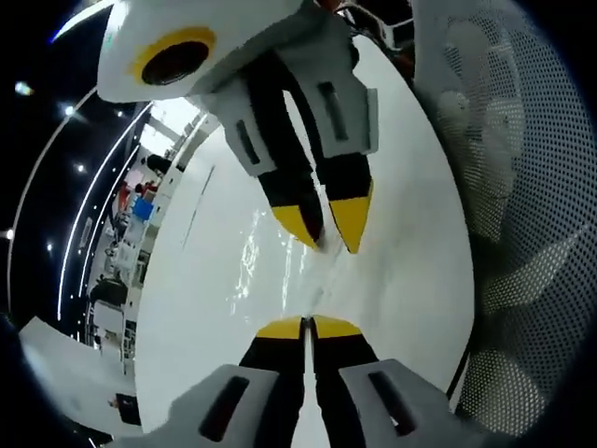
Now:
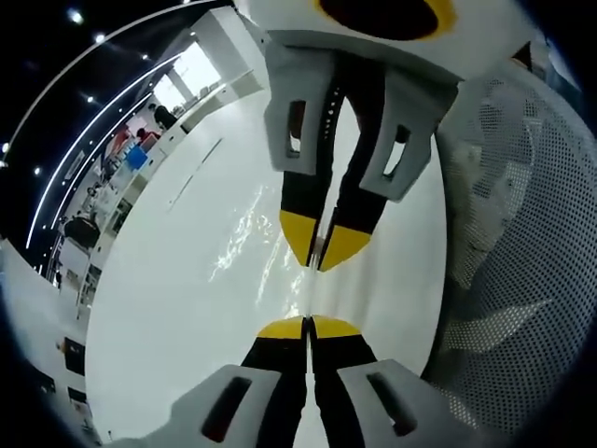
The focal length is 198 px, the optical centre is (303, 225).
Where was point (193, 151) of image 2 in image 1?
[192, 186]
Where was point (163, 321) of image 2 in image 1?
[201, 356]
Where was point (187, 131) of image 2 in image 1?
[182, 169]
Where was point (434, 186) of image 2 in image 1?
[429, 143]
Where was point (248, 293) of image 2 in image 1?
[273, 308]
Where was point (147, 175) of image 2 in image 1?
[158, 222]
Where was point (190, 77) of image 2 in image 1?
[170, 119]
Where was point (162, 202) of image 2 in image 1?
[175, 242]
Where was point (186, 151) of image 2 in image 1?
[185, 189]
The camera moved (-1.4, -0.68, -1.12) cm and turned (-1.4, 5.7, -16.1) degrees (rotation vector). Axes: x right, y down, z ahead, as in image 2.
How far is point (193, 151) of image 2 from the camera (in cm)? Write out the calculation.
In image 1: (192, 186)
Lens distortion: too large to triangulate
Estimated depth ≈ 64.6 cm
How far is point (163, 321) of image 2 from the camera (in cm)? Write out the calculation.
In image 1: (201, 356)
Lens distortion: too large to triangulate
Estimated depth ≈ 24.2 cm
